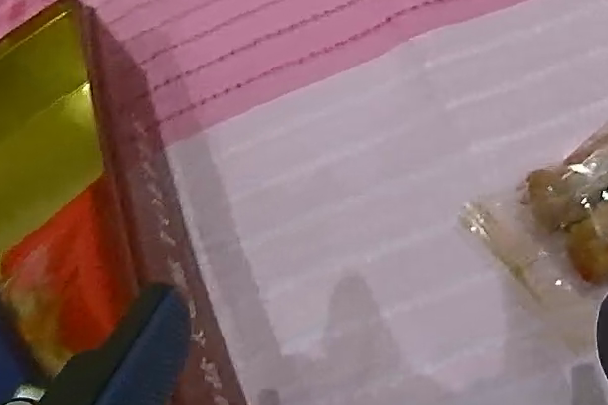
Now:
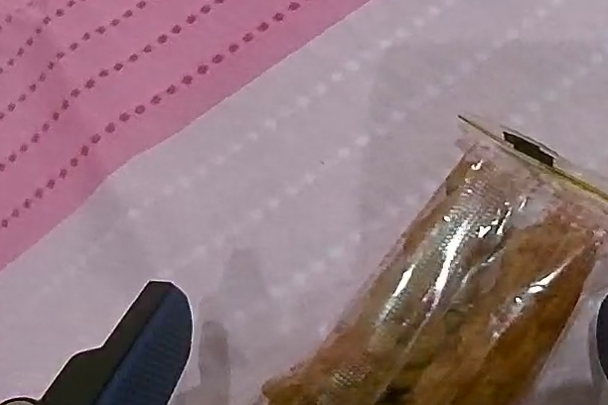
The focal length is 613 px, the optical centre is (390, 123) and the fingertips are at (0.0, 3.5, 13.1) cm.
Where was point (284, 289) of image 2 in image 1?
[543, 126]
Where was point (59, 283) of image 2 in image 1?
[355, 102]
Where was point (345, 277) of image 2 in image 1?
[589, 122]
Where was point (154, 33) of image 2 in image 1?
out of view
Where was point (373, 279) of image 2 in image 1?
out of view
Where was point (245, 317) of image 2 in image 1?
[509, 140]
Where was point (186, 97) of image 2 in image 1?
out of view
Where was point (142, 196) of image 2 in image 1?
[439, 54]
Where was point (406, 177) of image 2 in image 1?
out of view
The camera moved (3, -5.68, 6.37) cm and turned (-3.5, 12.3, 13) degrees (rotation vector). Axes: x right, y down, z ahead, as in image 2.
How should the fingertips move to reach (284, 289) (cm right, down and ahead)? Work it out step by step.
Match in image 1: (543, 126)
Lens distortion: small
Without the rotation = (543, 126) rotated by (3.5, -12.3, -13) degrees = (402, 70)
Parallax in y = 70 - 289 = -219 px
Pixels from centre = 70 - 123 = -53 px
Depth = (focal length * move down - pixels from centre * move ahead) / parallax = (613 * (-5.68) - (-53) * 6.37) / (-219) = (-3481.84 - (-337.61)) / (-219) = -3144.23 / (-219) = 14.4 cm
Right of the camera ≈ -2.6 cm
Down from the camera ≈ 4.0 cm
Offset = (right, down, depth) - fingertips = (-2.6, 4.0, 14.4) - (0.0, 3.5, 13.1) = (-2.6, 0.5, 1.3) cm
Between the fingers? maybe
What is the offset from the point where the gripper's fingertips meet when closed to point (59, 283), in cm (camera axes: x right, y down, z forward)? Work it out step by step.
Match in image 1: (355, 102)
Lens distortion: too large to triangulate
Depth by eye ≈ 14.9 cm
Right of the camera ≈ -9.3 cm
Down from the camera ≈ 4.5 cm
Offset = (right, down, depth) - fingertips = (-9.3, 4.5, 14.9) - (0.0, 3.5, 13.1) = (-9.3, 1.0, 1.8) cm
Between the fingers? no
